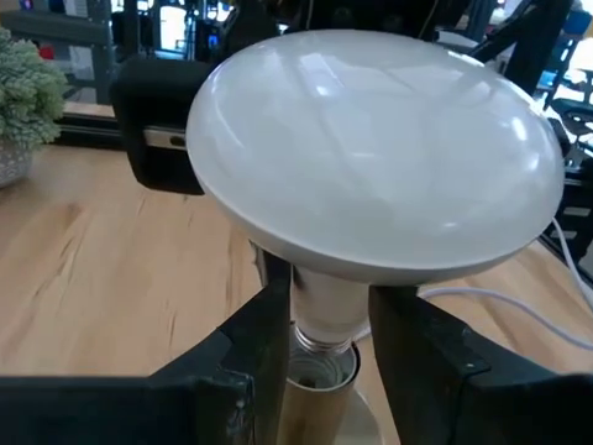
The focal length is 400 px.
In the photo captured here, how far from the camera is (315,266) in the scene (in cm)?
8.3

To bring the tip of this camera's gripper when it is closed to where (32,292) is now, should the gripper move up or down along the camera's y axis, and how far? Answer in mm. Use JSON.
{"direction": "down", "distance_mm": 29}

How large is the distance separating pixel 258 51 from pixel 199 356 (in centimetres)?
8.2

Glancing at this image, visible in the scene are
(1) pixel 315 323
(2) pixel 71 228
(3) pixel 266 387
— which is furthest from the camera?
(2) pixel 71 228

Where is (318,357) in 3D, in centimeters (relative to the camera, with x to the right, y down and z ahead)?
(0.8, 5.2, 15.3)

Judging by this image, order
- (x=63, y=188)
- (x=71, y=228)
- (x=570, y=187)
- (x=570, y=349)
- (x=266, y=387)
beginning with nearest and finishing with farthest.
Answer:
(x=266, y=387)
(x=570, y=349)
(x=71, y=228)
(x=63, y=188)
(x=570, y=187)

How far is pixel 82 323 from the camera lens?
0.869 feet

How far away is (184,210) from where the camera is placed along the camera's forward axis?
409mm

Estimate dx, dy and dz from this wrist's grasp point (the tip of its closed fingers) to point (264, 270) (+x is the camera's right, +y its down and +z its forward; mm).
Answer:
(-22, -4, 30)

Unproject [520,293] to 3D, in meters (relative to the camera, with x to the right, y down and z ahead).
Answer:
(0.211, 0.067, 0.372)

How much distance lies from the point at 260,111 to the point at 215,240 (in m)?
0.29

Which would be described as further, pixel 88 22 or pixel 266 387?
pixel 88 22

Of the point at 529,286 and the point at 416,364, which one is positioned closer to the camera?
the point at 416,364

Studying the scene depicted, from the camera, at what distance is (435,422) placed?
0.217ft

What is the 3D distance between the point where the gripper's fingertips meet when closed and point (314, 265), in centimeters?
2.9

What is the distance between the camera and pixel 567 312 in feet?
1.17

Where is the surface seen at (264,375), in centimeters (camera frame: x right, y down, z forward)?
(-0.5, 2.5, 6.4)

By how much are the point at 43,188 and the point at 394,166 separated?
0.42m

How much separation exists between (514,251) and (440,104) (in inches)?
1.49

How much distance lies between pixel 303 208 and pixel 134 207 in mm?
360

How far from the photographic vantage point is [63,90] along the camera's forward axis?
39.7 centimetres

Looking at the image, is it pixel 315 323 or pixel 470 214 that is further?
pixel 315 323

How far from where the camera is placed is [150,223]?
1.251 ft

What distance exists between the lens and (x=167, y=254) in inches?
13.52

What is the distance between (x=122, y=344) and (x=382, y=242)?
0.23 meters

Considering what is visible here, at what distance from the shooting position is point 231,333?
7.0 centimetres

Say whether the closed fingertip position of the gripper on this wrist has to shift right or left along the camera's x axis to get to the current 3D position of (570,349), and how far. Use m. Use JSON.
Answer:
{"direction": "right", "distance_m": 0.208}
